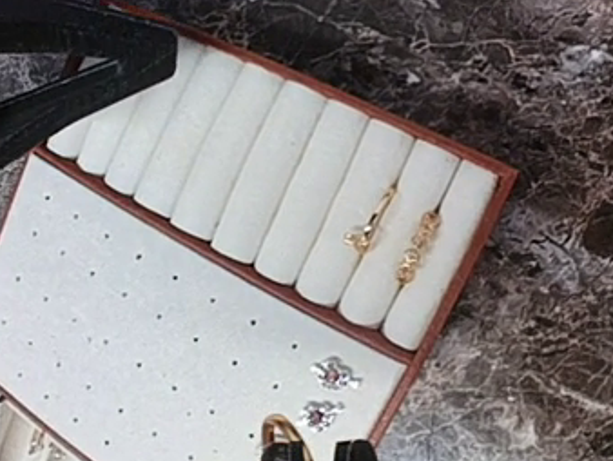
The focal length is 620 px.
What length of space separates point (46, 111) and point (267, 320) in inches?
3.49

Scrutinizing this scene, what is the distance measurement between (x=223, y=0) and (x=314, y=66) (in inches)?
1.75

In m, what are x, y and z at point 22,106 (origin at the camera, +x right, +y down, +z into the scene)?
(-0.082, -0.034, 0.164)

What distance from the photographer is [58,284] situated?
0.206 metres

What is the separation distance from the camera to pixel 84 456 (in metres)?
0.204

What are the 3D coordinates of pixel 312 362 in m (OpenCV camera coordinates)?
(0.002, 0.038, 0.180)

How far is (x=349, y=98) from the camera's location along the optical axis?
17.9 centimetres

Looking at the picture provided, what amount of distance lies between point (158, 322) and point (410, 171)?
9.2 centimetres

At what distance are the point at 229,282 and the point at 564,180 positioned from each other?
107 millimetres

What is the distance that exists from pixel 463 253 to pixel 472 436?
64 mm

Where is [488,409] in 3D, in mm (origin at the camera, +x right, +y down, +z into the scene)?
(57, 58, 187)

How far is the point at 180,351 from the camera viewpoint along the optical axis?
19.3 centimetres

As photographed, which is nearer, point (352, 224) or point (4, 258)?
point (352, 224)

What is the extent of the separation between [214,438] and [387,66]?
0.132 metres

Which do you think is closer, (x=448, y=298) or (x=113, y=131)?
(x=448, y=298)

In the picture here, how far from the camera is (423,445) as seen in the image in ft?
0.634

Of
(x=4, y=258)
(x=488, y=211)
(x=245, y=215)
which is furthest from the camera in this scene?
(x=4, y=258)

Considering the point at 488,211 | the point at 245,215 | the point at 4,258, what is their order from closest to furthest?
1. the point at 488,211
2. the point at 245,215
3. the point at 4,258

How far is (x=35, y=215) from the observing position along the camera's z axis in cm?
20.9

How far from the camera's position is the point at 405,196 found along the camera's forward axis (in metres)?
0.174

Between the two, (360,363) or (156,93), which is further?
(156,93)

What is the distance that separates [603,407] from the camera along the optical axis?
17.6 centimetres

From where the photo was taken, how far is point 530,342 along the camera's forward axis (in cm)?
18.3
